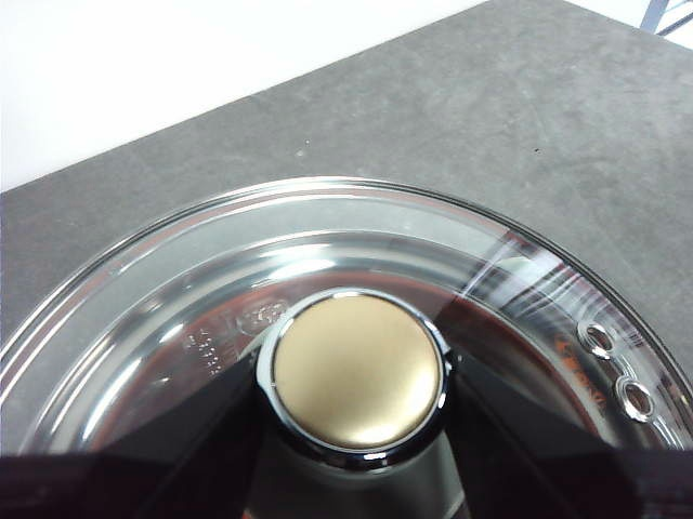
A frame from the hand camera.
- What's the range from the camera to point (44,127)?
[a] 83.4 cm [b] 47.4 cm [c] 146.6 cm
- b
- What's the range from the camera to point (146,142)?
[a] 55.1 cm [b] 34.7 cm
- a
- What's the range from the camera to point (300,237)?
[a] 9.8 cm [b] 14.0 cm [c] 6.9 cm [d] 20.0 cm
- d
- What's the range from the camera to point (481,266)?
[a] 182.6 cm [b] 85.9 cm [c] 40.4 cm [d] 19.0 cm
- d
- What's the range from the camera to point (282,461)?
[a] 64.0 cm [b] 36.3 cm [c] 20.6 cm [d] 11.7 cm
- d
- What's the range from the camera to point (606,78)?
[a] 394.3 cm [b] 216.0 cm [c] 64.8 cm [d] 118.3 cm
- c
